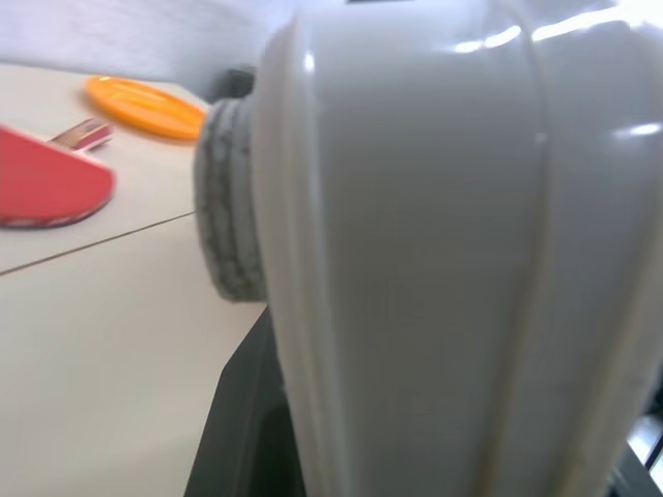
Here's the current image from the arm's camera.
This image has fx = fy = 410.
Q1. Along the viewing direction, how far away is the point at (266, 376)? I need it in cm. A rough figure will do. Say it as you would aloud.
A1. Seven centimetres

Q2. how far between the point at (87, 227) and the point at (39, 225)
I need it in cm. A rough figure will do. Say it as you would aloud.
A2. Three centimetres

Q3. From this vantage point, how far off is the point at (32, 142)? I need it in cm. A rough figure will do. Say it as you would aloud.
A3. Forty centimetres

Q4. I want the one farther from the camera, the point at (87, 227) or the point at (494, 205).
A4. The point at (87, 227)

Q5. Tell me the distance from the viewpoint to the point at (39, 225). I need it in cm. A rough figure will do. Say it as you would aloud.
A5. Thirty-three centimetres

